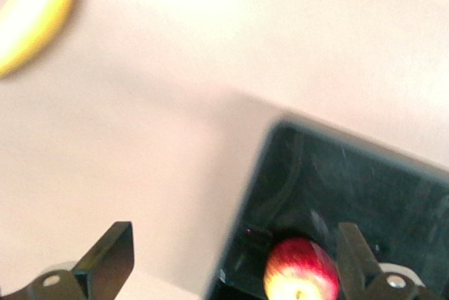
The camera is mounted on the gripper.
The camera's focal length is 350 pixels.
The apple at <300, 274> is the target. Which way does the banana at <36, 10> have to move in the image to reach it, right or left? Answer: right
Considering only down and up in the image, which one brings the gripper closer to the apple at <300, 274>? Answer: down
